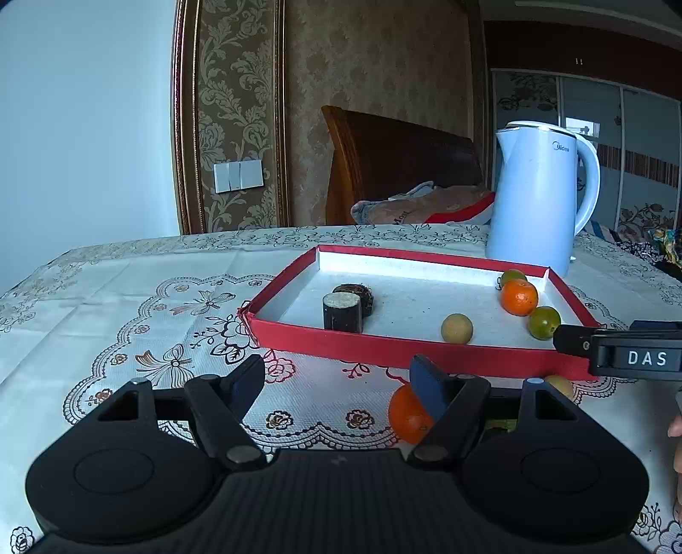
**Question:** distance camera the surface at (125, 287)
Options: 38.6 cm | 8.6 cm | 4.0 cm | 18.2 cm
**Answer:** 38.6 cm

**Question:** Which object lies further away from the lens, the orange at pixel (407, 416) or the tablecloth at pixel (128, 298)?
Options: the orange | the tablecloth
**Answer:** the tablecloth

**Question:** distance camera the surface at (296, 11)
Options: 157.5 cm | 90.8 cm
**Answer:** 90.8 cm

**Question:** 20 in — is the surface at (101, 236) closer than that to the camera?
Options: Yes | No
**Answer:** No

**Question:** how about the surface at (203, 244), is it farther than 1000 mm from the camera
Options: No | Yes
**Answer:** No

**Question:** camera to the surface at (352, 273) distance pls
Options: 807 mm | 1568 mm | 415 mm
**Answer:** 415 mm

